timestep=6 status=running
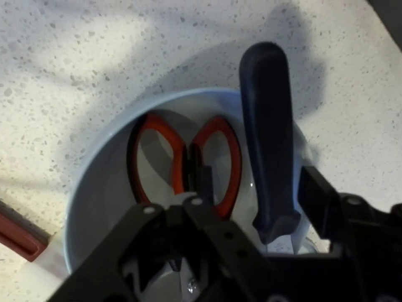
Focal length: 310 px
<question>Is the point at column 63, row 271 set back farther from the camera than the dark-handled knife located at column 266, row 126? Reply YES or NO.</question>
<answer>YES</answer>
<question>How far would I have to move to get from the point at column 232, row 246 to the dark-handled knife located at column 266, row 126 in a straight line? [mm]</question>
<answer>107 mm</answer>
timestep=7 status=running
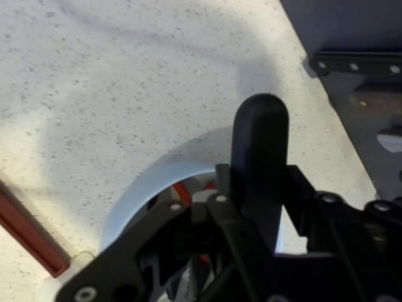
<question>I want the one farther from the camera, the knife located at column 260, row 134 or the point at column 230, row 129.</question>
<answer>The point at column 230, row 129</answer>
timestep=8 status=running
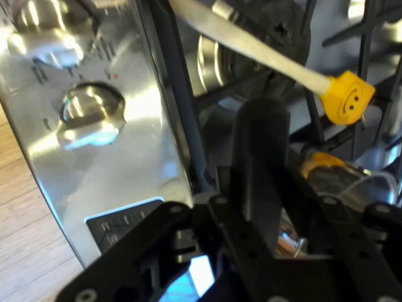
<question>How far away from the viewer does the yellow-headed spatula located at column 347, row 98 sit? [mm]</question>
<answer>374 mm</answer>
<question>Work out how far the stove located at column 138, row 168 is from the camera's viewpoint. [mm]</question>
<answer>296 mm</answer>
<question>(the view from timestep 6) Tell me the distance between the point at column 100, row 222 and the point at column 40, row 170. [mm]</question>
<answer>55 mm</answer>
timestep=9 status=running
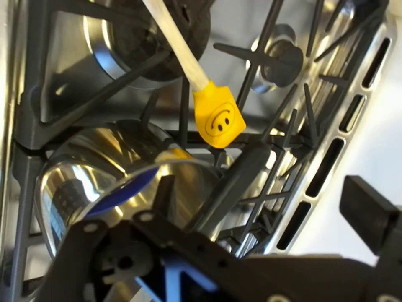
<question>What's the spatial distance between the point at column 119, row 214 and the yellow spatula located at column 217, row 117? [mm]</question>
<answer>163 mm</answer>
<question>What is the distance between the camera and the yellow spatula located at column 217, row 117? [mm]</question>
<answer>377 mm</answer>
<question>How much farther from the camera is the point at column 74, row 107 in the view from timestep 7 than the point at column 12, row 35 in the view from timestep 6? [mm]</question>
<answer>60 mm</answer>
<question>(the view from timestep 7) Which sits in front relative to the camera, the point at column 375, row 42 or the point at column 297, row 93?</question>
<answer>The point at column 375, row 42</answer>
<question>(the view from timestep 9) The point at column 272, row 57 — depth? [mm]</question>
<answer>414 mm</answer>
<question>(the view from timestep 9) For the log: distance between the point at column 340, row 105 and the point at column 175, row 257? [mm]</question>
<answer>575 mm</answer>
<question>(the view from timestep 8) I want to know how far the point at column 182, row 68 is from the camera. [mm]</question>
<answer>245 mm</answer>
